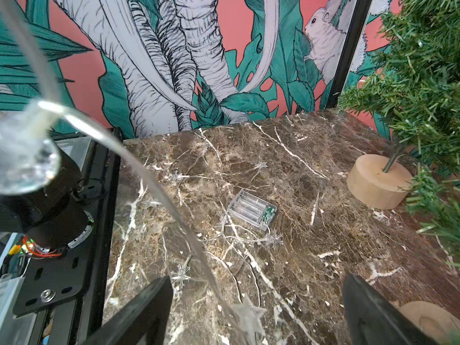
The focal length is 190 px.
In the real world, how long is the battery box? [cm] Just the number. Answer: 8.2
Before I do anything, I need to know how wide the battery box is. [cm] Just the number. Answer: 5.3
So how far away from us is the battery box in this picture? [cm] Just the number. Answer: 35.2
